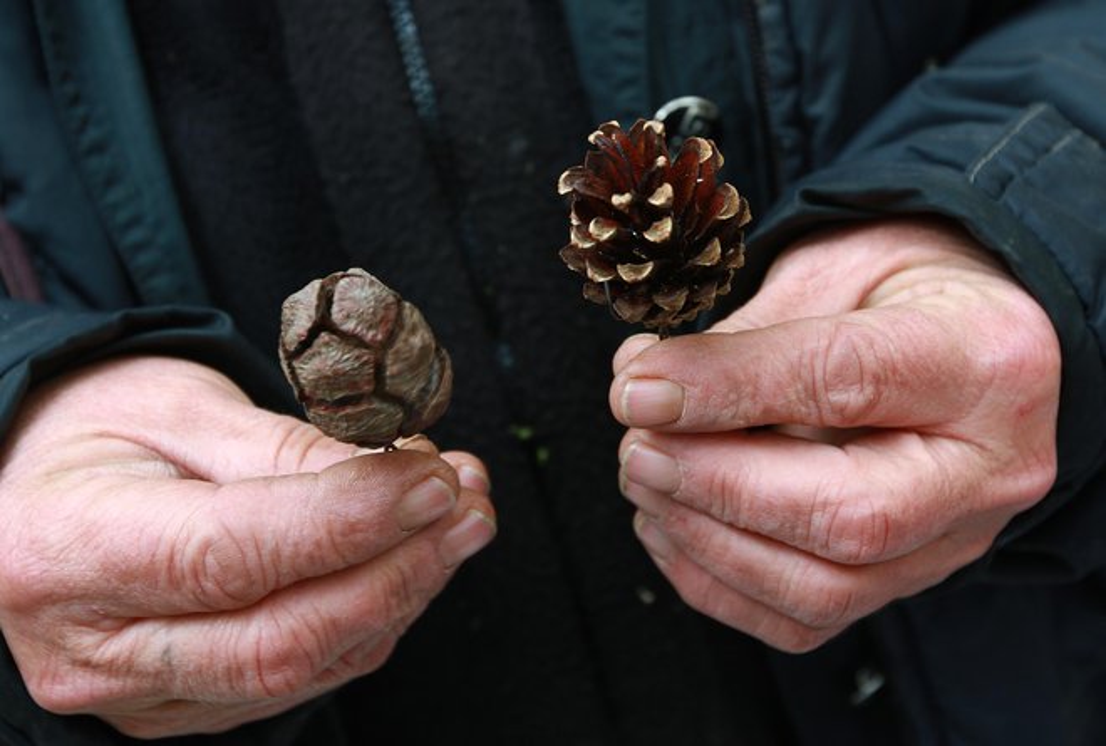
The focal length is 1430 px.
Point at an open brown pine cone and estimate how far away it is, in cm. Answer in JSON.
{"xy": [652, 225], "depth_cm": 29.9}
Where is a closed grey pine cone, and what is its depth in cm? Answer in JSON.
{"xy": [362, 359], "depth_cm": 28.8}
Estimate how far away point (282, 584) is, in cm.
31.5
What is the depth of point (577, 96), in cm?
40.0
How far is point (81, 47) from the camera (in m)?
0.365
